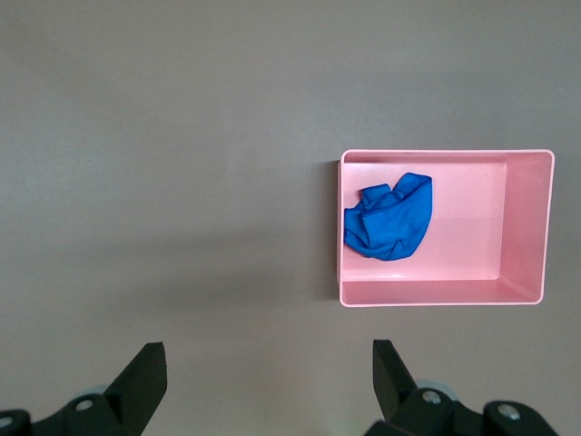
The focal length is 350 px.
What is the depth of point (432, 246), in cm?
63.7
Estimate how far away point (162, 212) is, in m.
0.626
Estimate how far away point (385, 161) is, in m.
0.609
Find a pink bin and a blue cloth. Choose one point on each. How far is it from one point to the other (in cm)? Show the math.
Pink bin: pixel (527, 226), depth ≈ 57.2 cm
Blue cloth: pixel (390, 219), depth ≈ 59.0 cm
Offset across the image ≈ 22.2 cm
Depth offset = 59.0 - 57.2 = 1.8 cm
Distance = sqrt(offset across the image^2 + depth offset^2) = sqrt(22.2^2 + 1.8^2) = 22.3 cm
